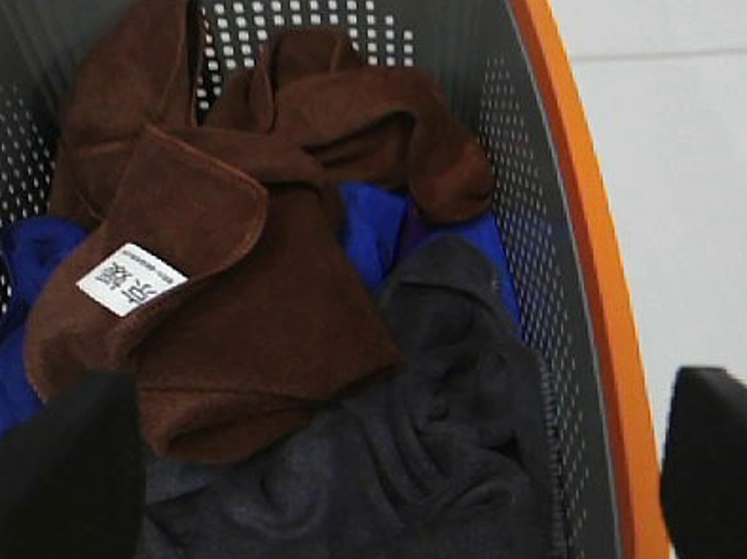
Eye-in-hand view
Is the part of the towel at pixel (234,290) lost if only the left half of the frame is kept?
no

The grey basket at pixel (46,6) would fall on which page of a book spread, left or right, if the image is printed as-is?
left

